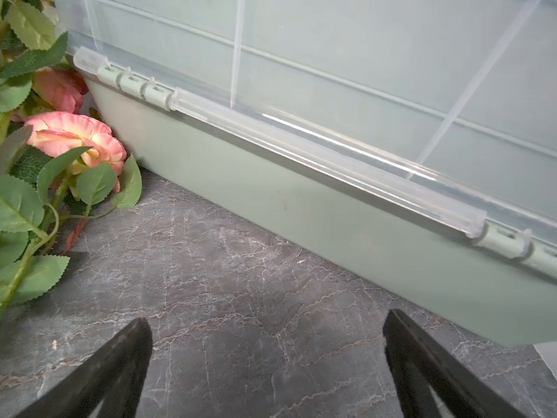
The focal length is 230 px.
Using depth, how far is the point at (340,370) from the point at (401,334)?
0.104 m or so.

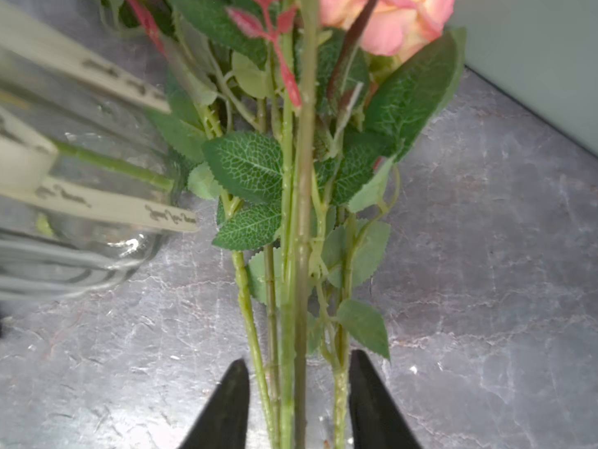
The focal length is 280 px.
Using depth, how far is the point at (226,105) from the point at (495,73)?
0.154 m or so.

